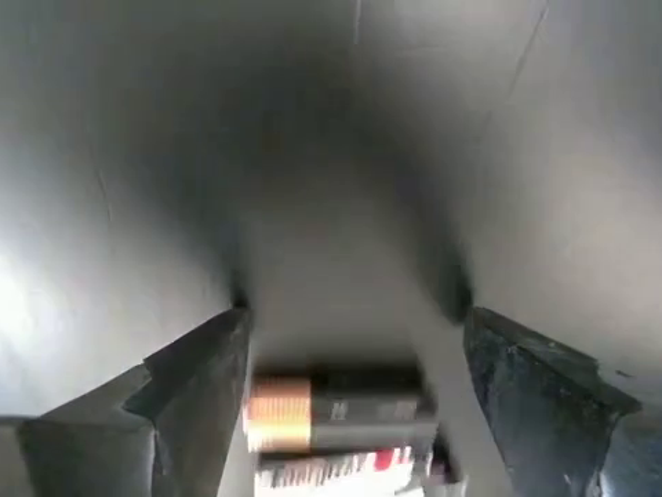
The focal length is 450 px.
(1) How far back from the lens is the spot at (279, 80), in mm? Answer in a sentence.
Solution: That's 89 mm.
(2) how far the spot at (22, 388) from the spot at (279, 80)
[mm] Tell me briefly.
Solution: Roughly 110 mm.
(3) Estimate the real-world distance between the spot at (418, 131) and the spot at (26, 254). [mm] Tell me briefly.
Solution: About 94 mm apart.
(4) Depth-wise, which is further back, the spot at (22, 388) or the spot at (32, 111)? Answer in a sentence.
Solution: I'd go with the spot at (22, 388).
(5) Give me the direct distance from the spot at (113, 271) to the spot at (91, 207). [mm] Tell me briefly.
Solution: Just about 17 mm.
(6) i need the depth for the spot at (113, 271)
[mm] Tell me briefly.
Solution: About 106 mm from the camera.
(7) At what distance from the camera does the spot at (26, 254) appear, in mm? Tell me briefly.
Solution: Looks like 101 mm.
(8) I want to know how far the spot at (418, 131) is from the camera. [mm] Tell me briefly.
Solution: Around 98 mm.
